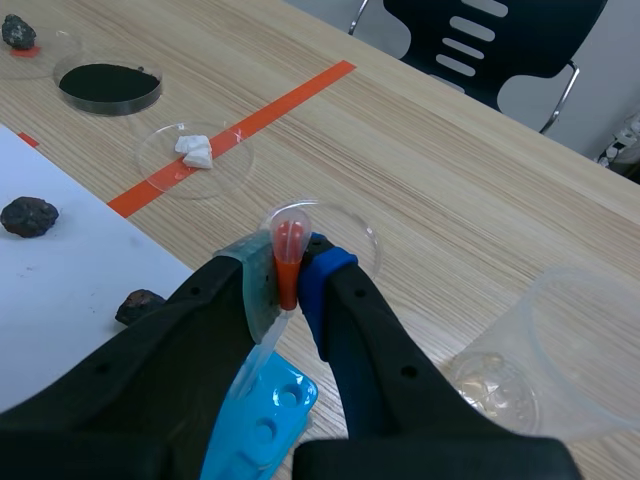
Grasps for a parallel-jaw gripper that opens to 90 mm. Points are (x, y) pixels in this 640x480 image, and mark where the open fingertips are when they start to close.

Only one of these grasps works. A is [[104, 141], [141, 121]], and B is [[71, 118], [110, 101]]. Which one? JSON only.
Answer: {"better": "B", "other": "misses"}

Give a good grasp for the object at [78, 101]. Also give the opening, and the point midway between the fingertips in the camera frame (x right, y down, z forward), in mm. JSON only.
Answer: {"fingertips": [[111, 124], [132, 96]], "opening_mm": 42, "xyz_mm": [-176, -111, 336]}

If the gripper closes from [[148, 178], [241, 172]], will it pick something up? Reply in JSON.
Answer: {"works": false, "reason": "slips"}

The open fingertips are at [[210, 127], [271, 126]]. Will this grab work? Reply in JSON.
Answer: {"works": false, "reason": "misses"}

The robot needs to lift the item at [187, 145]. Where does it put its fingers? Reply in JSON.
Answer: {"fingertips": [[148, 158], [238, 155]]}

